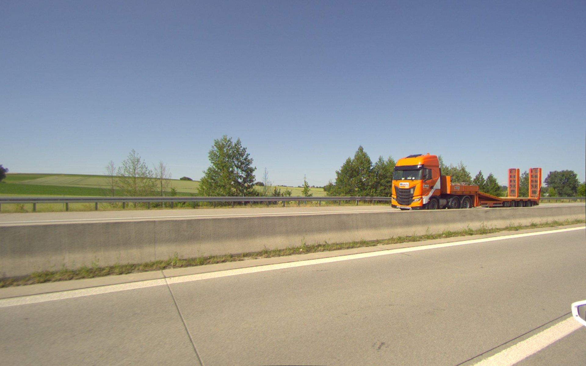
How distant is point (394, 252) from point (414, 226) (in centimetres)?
282

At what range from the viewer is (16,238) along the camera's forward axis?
4667 mm

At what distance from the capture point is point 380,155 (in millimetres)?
34048

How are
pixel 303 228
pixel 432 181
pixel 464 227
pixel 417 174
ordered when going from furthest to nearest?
pixel 417 174, pixel 432 181, pixel 464 227, pixel 303 228

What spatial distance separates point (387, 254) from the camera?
660 centimetres

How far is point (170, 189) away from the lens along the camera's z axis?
23.4 metres

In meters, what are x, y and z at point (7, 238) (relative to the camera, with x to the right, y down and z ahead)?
(-4.39, 0.77, 4.58)

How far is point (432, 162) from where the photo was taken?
795 inches

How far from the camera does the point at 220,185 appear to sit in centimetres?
2493

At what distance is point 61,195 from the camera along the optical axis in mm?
16095

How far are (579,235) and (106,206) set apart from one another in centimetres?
2157

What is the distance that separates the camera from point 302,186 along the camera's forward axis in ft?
94.8

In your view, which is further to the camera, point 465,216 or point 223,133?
point 223,133

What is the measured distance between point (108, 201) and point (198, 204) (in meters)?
7.02

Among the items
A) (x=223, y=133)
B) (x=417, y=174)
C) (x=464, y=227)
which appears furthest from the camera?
(x=223, y=133)

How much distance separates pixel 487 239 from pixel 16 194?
67.8 ft

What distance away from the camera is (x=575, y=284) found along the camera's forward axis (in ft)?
15.6

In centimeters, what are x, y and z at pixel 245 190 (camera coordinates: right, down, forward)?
(-402, 38, 2433)

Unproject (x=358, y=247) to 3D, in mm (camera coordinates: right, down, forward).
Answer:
(1557, 1468, 7352)

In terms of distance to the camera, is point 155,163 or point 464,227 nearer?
point 464,227

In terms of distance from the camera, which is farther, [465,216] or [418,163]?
[418,163]

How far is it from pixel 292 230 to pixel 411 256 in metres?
2.69

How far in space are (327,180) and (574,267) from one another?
25790 millimetres
